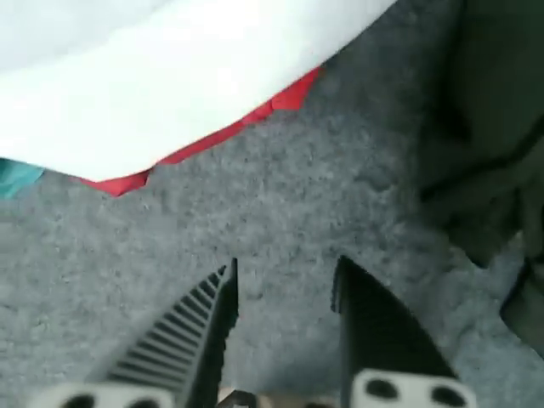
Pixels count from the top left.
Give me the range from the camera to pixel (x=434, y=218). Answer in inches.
8.0
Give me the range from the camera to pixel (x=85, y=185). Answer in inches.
6.6
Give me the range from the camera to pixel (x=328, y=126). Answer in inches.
6.9
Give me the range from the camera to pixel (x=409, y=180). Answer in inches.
7.6
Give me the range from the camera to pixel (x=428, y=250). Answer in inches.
8.6
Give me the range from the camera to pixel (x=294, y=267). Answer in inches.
8.2
